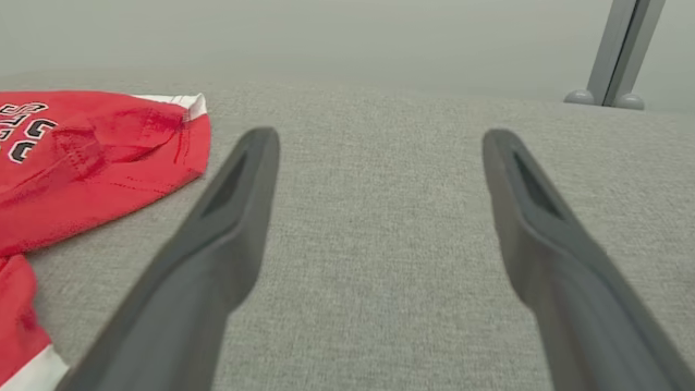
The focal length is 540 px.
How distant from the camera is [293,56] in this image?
723 mm

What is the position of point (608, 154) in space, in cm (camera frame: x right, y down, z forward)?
(17.7, -2.7, 34.8)

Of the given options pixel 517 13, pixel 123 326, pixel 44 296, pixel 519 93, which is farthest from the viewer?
pixel 519 93

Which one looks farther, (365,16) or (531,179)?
(365,16)

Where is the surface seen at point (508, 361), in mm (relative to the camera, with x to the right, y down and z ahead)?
(65, 67, 223)

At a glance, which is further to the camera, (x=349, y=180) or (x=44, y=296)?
(x=349, y=180)

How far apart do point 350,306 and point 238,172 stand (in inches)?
6.41

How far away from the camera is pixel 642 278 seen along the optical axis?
0.26m

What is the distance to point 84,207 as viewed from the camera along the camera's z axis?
0.28 meters

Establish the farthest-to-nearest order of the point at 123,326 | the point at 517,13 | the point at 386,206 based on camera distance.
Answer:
the point at 517,13
the point at 386,206
the point at 123,326

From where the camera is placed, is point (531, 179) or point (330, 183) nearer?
point (531, 179)

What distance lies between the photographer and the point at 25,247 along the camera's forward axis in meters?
0.26

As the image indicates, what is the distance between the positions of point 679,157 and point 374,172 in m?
0.21

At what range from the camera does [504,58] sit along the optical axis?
26.78 inches

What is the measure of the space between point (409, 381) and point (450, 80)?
554 mm

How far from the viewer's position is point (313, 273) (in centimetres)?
25.9

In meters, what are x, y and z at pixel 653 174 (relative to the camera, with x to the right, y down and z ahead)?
(0.196, -0.012, 0.326)

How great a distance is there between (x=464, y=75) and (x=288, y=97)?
14.68 inches

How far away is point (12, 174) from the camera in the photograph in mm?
286

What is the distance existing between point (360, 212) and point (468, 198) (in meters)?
0.06

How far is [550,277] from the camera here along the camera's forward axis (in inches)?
2.94

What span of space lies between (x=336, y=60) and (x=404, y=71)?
9.6cm

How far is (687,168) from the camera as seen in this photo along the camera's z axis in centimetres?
33.5
